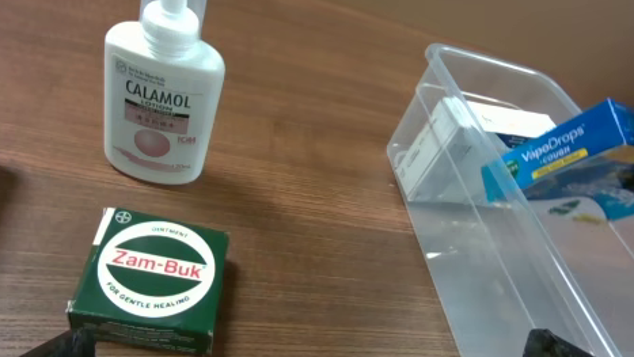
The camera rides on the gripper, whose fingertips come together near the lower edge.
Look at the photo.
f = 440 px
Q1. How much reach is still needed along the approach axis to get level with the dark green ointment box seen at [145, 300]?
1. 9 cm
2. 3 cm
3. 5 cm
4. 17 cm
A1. 1

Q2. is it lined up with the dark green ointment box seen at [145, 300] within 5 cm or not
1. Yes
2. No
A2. 2

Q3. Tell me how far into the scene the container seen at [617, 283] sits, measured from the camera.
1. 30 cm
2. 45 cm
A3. 1

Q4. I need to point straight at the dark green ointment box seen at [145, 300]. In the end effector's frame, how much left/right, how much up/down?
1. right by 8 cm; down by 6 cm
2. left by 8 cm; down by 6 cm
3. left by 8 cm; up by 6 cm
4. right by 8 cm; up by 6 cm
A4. 2

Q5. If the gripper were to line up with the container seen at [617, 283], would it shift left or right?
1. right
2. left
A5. 1

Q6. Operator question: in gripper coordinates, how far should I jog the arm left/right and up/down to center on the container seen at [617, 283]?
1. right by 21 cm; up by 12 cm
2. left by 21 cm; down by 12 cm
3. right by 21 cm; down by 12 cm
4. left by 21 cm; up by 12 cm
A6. 3

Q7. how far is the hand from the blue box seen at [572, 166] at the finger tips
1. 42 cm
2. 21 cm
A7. 2

